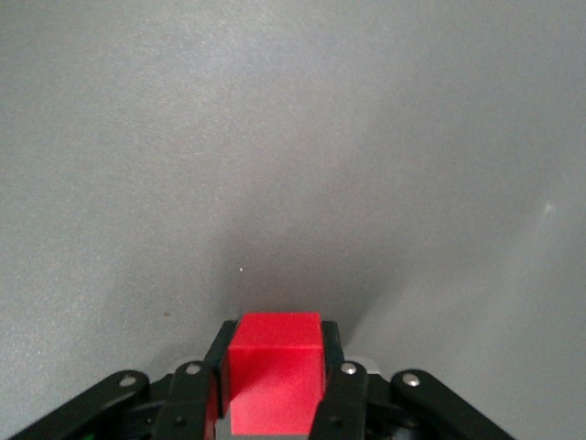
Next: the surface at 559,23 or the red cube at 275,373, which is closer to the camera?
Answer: the red cube at 275,373
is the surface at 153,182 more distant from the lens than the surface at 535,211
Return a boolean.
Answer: false
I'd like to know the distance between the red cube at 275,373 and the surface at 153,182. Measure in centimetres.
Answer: 9.6 cm
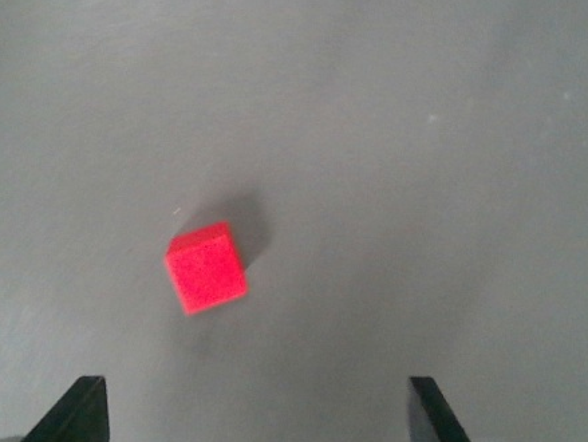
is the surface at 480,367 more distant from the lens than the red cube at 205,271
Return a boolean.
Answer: true
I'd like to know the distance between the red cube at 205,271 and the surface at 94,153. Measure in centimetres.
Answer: 9.6 cm
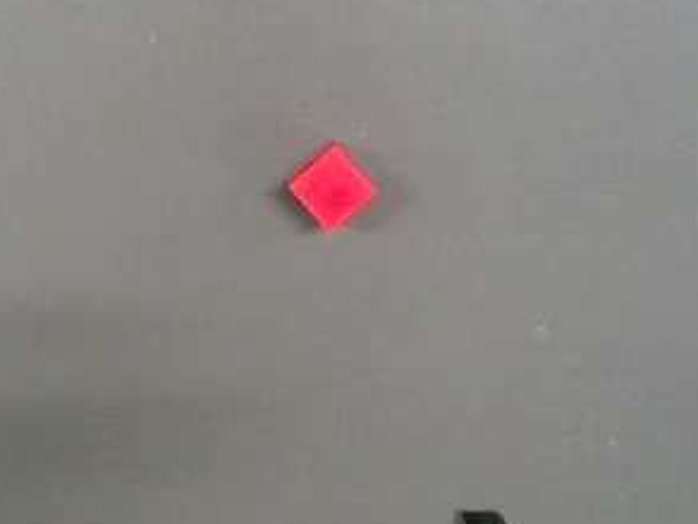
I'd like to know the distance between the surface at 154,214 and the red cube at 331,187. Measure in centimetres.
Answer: 11.2 cm
